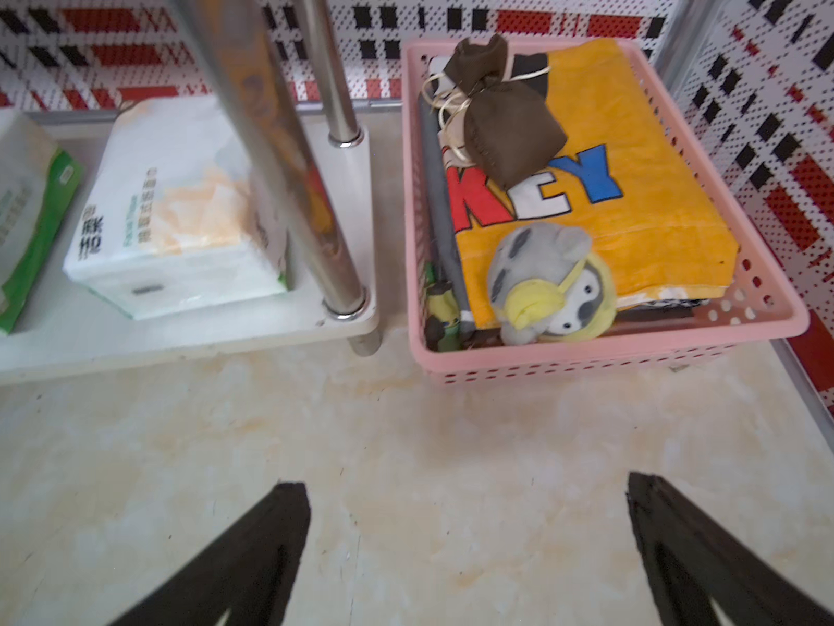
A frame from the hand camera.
Q1. depth from camera for the brown pouch at (x=513, y=133)
Use cm. Use a full sentence.
A1. Looking through the camera, the brown pouch at (x=513, y=133) is about 27.2 cm away.

Q2. Lateral shift needed to align the end effector with the pink crate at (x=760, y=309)? Use cm. Use a full sentence.
A2. Lining my fingers up with the pink crate takes a sideways move of 21.3 cm right.

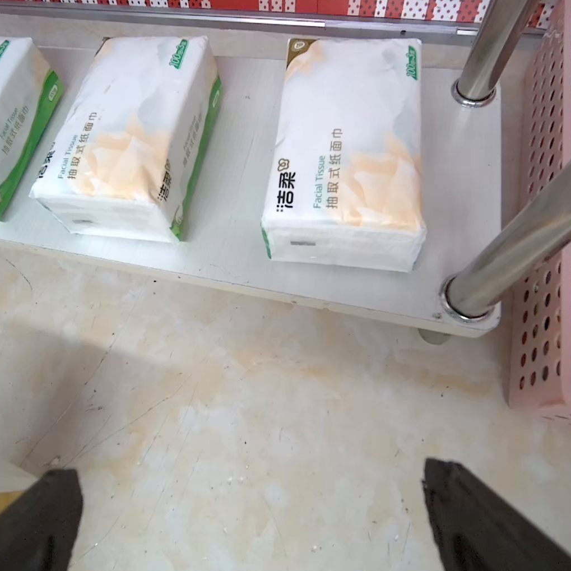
Q3. depth from camera for the pink crate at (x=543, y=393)
Use cm. Use a full sentence.
A3. Looking through the camera, the pink crate is about 22.1 cm away.

Q4. Lateral shift needed to align the end effector with the pink crate? Use cm. Use a full sentence.
A4. Lining my fingers up with the pink crate takes a sideways move of 17.1 cm right.

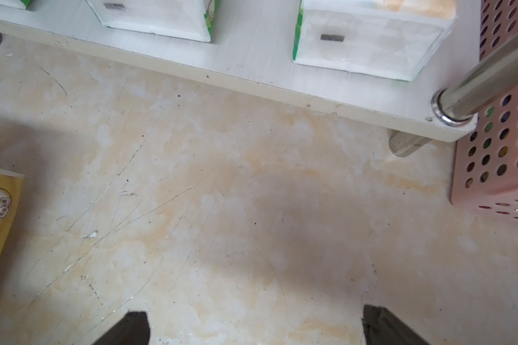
Q5. depth from camera for the pink crate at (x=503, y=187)
Use cm. Use a full sentence.
A5. Looking through the camera, the pink crate is about 17.4 cm away.

Q6. Lateral shift needed to align the end effector with the pink crate? Use cm. Use a full sentence.
A6. Lining my fingers up with the pink crate takes a sideways move of 18.3 cm right.

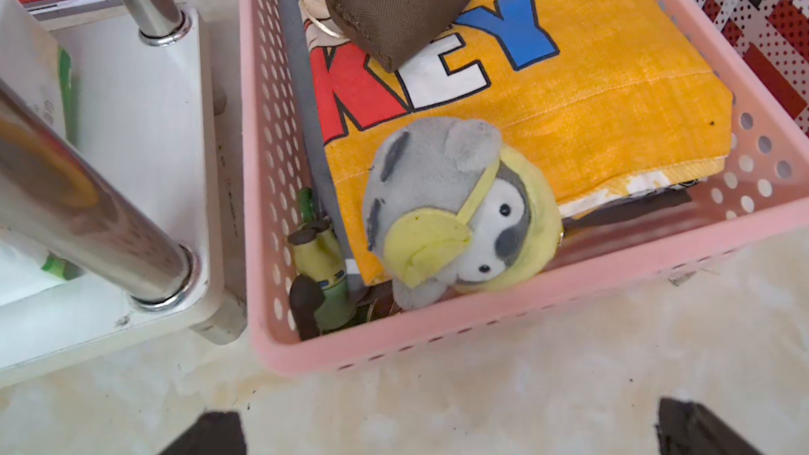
Q7. depth from camera for the yellow towel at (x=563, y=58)
Use cm. Use a full sentence.
A7. Looking through the camera, the yellow towel is about 24.7 cm away.

Q8. Lateral shift needed to align the end effector with the pink crate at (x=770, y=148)? Use cm. Use a full sentence.
A8. Lining my fingers up with the pink crate takes a sideways move of 16.4 cm right.

